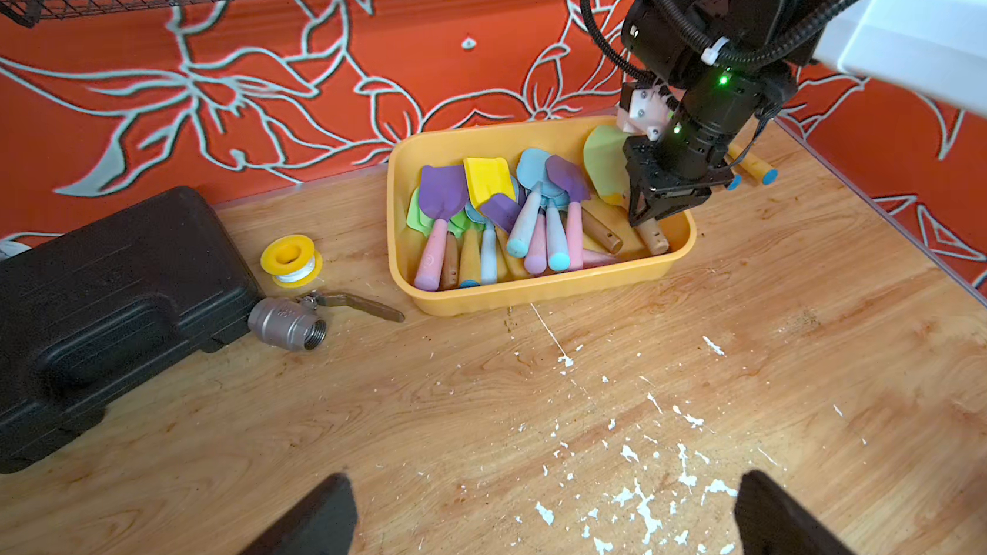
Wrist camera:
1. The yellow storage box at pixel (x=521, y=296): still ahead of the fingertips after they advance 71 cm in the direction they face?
No
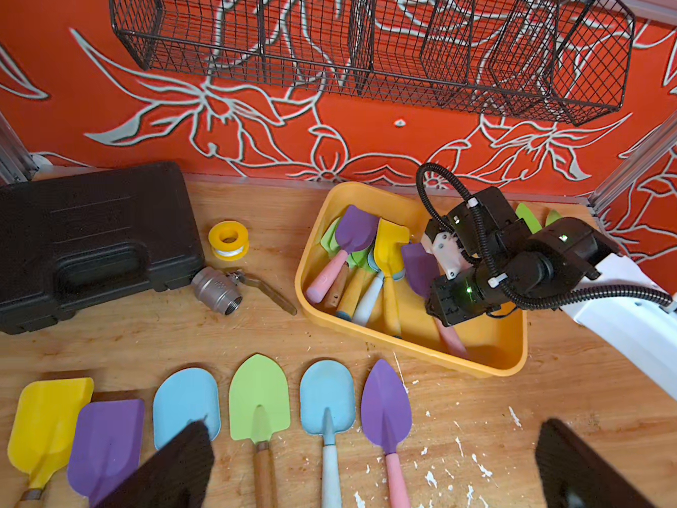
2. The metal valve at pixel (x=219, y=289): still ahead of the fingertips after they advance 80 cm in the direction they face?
No
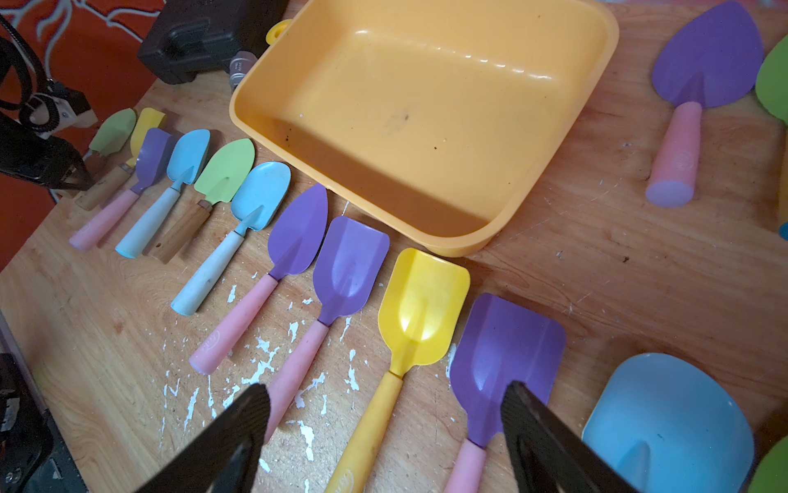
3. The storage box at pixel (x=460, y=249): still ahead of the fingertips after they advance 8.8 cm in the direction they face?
Yes
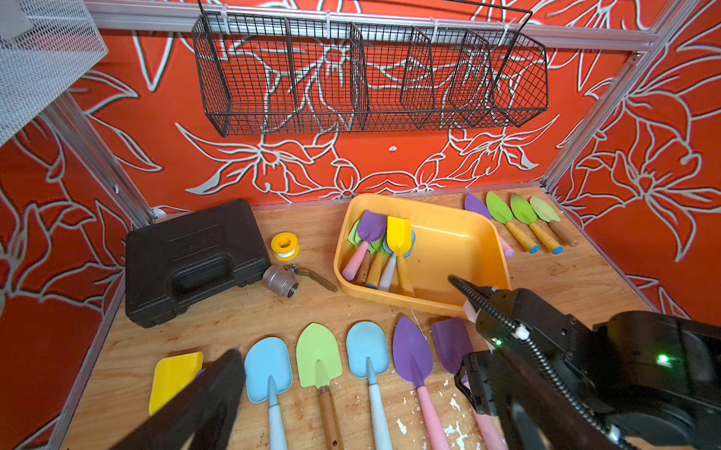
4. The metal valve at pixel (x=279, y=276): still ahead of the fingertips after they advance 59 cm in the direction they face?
No
